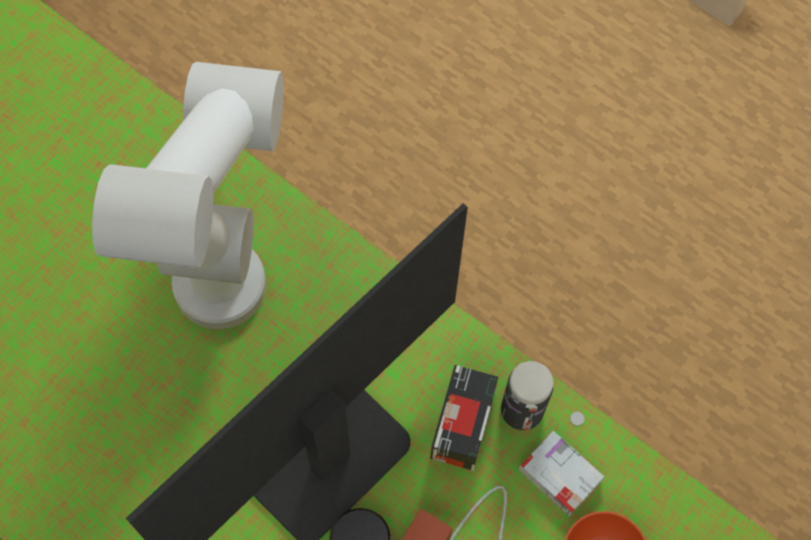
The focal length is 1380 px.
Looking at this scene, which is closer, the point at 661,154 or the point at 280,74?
the point at 280,74

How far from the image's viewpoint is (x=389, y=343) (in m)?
1.804

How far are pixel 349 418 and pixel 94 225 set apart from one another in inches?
23.72

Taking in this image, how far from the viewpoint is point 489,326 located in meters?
2.824

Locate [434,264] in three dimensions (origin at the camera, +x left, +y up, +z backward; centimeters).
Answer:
(-3.6, 0.7, -169.2)

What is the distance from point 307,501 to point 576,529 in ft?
1.243

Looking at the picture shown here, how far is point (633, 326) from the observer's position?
2.828m

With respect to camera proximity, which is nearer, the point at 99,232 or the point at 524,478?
the point at 99,232

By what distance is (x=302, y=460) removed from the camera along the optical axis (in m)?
1.968

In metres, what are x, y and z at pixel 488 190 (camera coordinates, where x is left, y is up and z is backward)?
(-0.177, 0.170, -2.937)

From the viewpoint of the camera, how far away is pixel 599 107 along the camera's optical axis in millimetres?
3014

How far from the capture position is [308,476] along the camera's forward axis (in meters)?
1.960

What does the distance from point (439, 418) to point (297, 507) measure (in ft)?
0.778

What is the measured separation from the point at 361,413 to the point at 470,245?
0.953 meters

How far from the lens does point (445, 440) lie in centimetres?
191.5

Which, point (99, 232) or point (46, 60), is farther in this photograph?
point (46, 60)

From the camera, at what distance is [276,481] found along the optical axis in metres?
1.956
